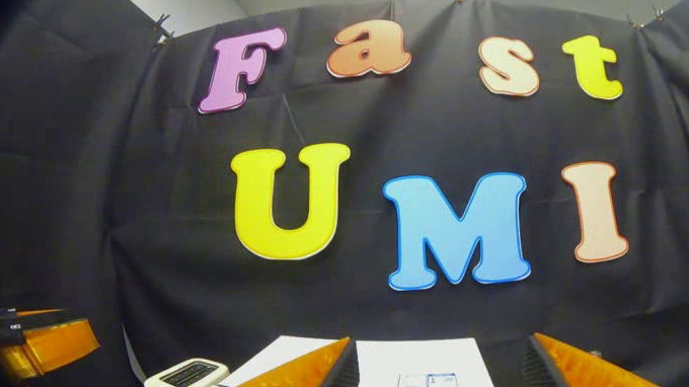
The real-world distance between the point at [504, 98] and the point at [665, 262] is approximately 70.6 centimeters.
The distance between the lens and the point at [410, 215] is 75.7 centimeters.
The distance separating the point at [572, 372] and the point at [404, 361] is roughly 45.7 centimeters.
